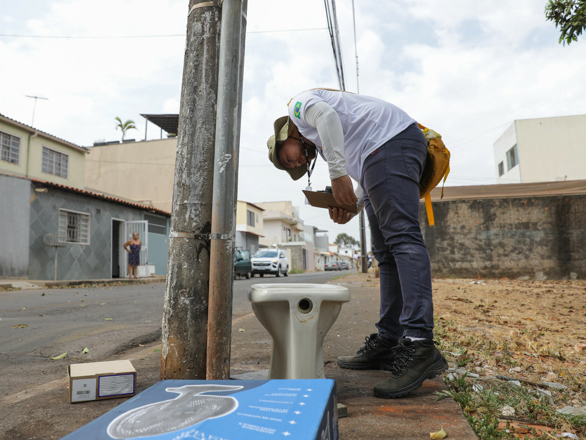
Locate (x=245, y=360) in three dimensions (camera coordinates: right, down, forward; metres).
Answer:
(-0.27, 0.80, 2.40)

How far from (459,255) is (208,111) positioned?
339 inches

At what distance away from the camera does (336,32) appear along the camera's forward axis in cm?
823

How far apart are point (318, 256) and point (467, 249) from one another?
51.7m

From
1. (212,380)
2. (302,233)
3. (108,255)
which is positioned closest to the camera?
(212,380)

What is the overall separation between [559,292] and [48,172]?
16.6 meters

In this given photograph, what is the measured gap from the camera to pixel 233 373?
203 centimetres

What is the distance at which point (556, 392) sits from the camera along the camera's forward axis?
6.18 feet

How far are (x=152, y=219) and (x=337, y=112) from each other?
1828cm

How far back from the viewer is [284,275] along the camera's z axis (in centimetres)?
2273

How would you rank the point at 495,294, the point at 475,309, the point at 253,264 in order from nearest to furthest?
1. the point at 475,309
2. the point at 495,294
3. the point at 253,264

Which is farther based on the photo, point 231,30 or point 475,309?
point 475,309

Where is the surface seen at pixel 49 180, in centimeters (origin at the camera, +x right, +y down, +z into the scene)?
(-906, -146, 1566)

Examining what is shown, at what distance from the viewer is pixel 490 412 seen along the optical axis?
4.83ft

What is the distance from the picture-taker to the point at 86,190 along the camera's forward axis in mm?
16200

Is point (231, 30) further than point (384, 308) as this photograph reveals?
No

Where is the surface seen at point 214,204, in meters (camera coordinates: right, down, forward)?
(-0.31, -0.06, 1.68)

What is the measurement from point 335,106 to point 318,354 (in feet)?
3.55

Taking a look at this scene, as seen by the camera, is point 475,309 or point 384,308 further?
point 475,309

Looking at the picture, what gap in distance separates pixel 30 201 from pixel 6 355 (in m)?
11.1

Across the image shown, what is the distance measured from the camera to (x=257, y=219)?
1397 inches

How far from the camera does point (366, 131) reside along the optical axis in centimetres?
190

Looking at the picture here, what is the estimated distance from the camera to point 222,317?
1624mm
